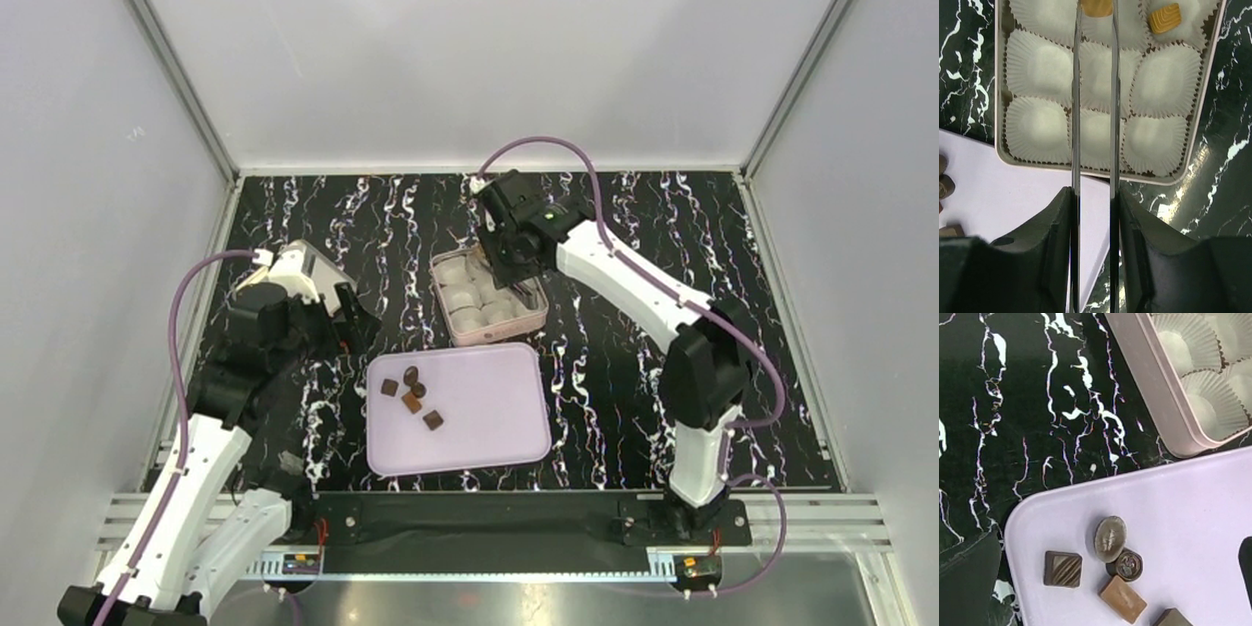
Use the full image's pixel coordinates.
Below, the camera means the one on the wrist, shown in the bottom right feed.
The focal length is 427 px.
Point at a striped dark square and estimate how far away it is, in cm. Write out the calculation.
Pixel: (1062, 568)
Opposite edges: (1045, 568), (1080, 570)
Apparent size = √((1080 − 1045)² + (570 − 568)²) = 35 px
Real size ≈ 2.6 cm
Depth = focal length × real size ÷ apparent size = 427 × 2.6 ÷ 35 = 31.7 cm
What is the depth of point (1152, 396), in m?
0.368
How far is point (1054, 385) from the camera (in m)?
0.353
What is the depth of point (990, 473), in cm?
32.4
